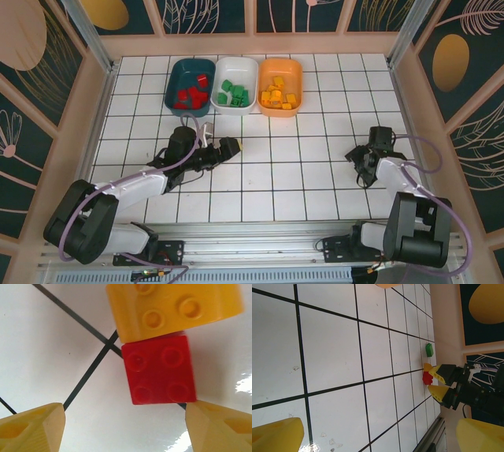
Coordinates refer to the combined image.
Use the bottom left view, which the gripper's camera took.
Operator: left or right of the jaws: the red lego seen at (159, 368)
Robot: Relative to the end effector, the red lego seen at (159, 368) falls on the right.
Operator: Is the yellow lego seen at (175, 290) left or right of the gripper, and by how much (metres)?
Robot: Compared with the fingertips, the yellow lego seen at (175, 290) sits off to the side by 0.022 metres right.
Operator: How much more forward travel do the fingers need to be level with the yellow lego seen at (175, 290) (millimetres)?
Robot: Measured along the approach axis, the fingertips are short of the yellow lego seen at (175, 290) by 12 millimetres.
